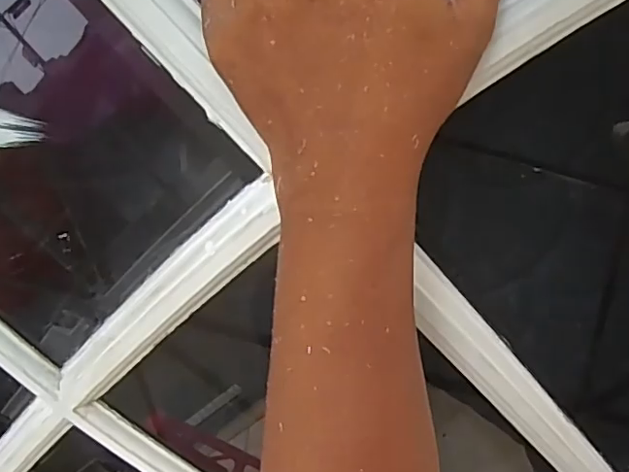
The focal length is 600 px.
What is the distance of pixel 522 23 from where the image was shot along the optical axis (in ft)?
0.751

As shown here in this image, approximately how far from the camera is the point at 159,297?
11.87 inches

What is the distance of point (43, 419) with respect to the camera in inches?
13.50

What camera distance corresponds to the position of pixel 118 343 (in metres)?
0.316

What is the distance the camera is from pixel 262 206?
0.277 metres

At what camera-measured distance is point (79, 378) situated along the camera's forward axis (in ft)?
1.085

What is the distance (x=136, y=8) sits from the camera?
0.231 metres

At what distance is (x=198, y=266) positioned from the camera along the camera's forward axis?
29.2 centimetres
